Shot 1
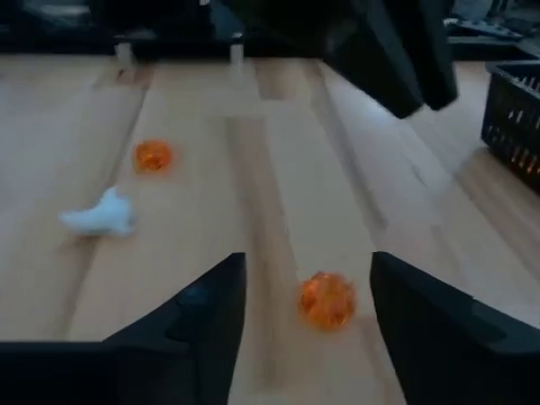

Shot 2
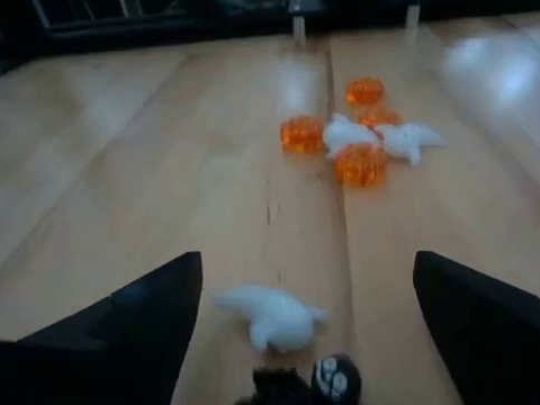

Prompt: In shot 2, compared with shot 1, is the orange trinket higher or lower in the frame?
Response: higher

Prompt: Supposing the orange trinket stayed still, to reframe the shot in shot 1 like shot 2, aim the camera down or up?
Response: down

